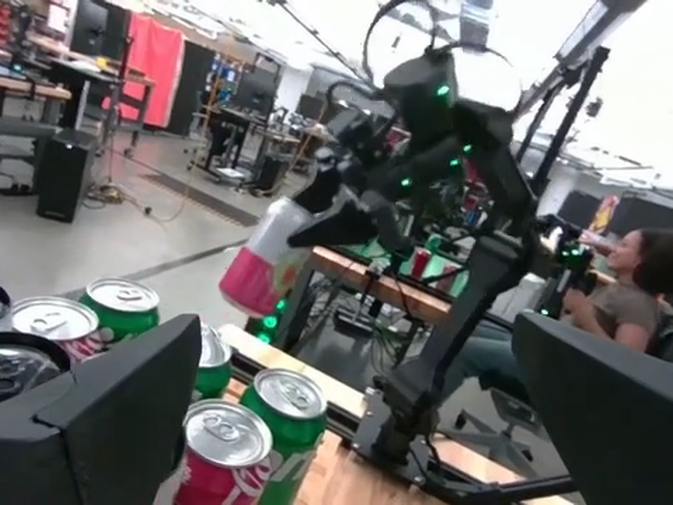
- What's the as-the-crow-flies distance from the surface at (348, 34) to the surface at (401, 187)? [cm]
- around 539.7cm
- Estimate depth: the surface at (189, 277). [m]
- around 3.130m
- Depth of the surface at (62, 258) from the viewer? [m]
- around 2.696m
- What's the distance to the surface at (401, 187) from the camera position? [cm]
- around 49.3cm
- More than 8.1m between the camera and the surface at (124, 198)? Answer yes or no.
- no
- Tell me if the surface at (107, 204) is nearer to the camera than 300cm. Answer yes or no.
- no
